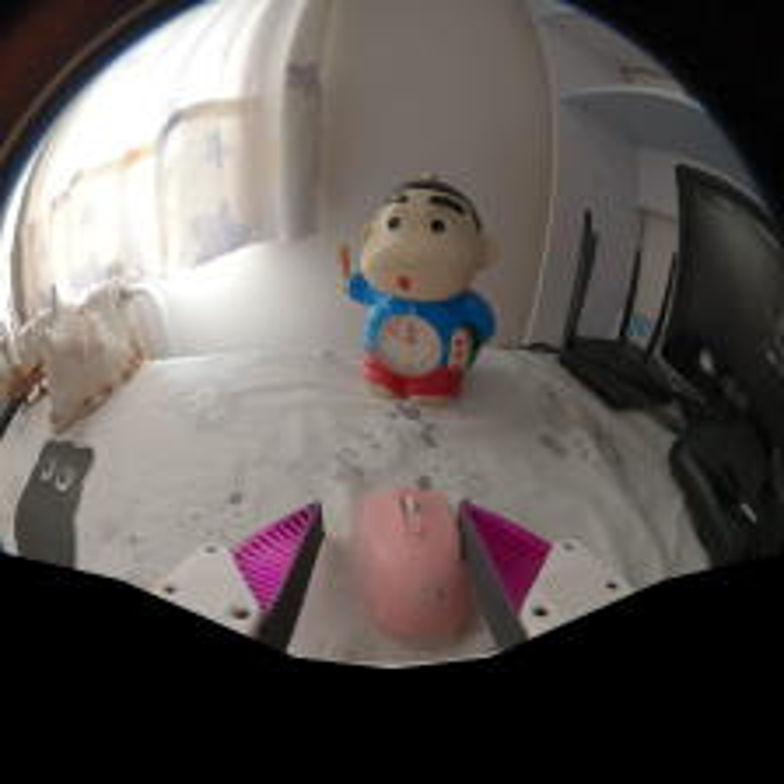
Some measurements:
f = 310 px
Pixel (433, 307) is 105 mm above the tabletop.
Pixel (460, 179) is 256 mm above the tabletop.
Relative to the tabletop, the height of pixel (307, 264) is 67 mm.
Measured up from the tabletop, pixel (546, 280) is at 75 mm.
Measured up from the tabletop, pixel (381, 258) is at 147 mm.
